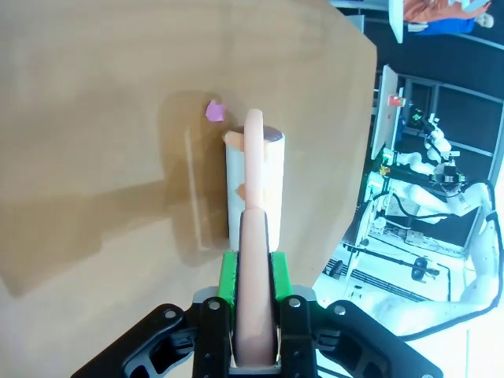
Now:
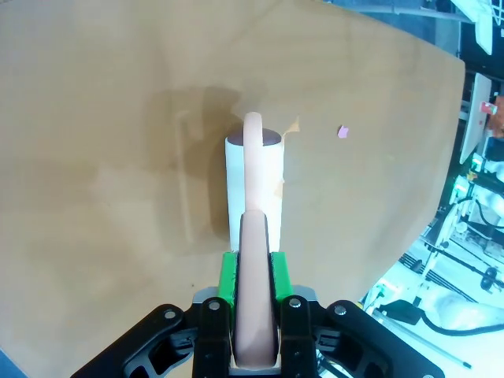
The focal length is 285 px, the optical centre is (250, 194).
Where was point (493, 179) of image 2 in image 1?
[407, 170]
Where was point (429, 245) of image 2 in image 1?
[348, 245]
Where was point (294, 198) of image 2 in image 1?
[131, 231]
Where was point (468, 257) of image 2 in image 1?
[393, 251]
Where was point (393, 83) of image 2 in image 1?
[293, 45]
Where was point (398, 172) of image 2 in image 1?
[309, 170]
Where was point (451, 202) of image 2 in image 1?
[366, 200]
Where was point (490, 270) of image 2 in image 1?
[419, 260]
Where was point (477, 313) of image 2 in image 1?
[423, 313]
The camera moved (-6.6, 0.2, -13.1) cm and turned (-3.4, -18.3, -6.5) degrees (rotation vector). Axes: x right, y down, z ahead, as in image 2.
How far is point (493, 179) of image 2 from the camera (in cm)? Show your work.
Match in image 1: (407, 170)
Lens distortion: too large to triangulate
Depth ≈ 174.8 cm
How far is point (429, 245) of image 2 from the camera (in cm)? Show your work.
Match in image 1: (348, 245)
Lens distortion: too large to triangulate
Depth ≈ 176.4 cm
